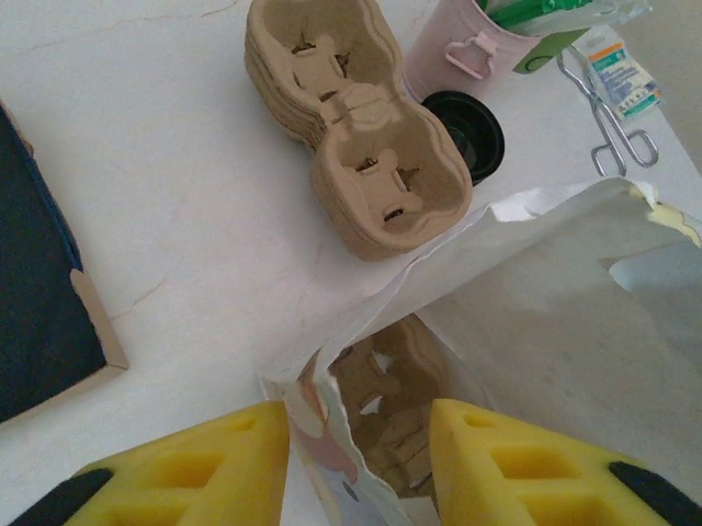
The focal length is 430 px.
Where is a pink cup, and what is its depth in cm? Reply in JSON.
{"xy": [462, 52], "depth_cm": 36.0}
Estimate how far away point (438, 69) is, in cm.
39.1
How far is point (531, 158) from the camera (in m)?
0.46
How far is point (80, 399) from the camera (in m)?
0.28
